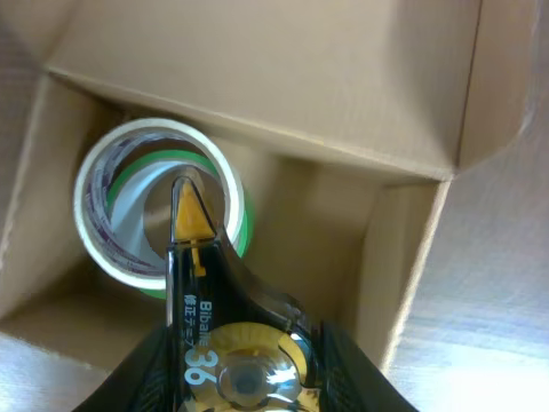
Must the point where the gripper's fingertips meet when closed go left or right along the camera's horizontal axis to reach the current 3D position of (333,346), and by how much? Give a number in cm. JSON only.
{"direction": "right", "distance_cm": 2.0}

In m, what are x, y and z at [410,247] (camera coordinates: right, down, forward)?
(0.062, 0.019, 0.175)

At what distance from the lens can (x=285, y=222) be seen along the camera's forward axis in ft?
0.872

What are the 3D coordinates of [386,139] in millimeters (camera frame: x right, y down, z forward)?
(48, -29, 164)

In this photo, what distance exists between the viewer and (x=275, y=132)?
0.537 feet

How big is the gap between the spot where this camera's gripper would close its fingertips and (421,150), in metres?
0.114

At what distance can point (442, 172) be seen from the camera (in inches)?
6.36

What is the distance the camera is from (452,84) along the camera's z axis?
0.570 feet

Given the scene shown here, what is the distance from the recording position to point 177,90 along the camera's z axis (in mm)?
165

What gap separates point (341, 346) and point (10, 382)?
0.322 meters

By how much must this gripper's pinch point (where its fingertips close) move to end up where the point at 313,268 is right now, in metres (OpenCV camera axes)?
(0.035, 0.010, 0.172)

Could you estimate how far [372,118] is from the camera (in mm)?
166

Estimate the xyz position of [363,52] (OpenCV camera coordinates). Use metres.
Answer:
(0.041, -0.072, 0.176)

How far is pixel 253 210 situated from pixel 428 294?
134 mm

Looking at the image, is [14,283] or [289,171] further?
[289,171]

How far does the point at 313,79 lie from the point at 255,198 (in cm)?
11.3

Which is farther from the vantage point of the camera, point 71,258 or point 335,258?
point 335,258

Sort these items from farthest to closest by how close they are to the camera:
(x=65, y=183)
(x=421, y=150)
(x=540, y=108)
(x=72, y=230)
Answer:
(x=540, y=108), (x=72, y=230), (x=65, y=183), (x=421, y=150)

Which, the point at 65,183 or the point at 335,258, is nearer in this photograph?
the point at 65,183

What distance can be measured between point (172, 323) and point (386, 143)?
12.0cm

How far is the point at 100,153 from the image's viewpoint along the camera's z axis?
0.634ft

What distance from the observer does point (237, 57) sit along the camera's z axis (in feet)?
0.561

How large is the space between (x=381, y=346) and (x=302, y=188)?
12.4 cm

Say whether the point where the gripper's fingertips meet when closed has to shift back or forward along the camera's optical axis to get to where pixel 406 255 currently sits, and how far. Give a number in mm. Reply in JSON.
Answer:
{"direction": "forward", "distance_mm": 81}

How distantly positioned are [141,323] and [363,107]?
0.633 feet

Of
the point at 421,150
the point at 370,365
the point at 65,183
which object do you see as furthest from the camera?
the point at 65,183

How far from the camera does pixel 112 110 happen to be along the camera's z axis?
0.222 m
